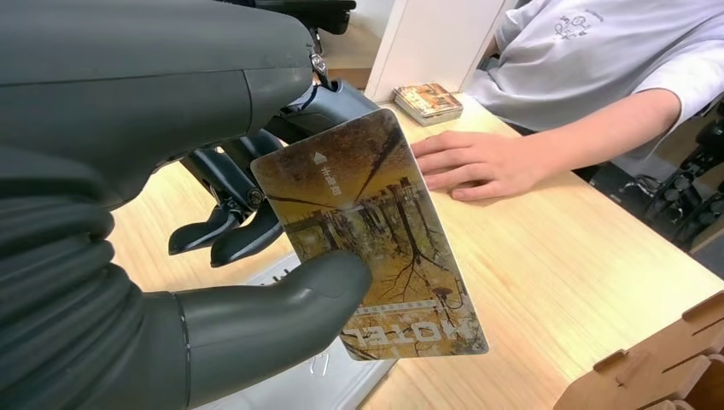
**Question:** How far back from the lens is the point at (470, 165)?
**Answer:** about 14.8in

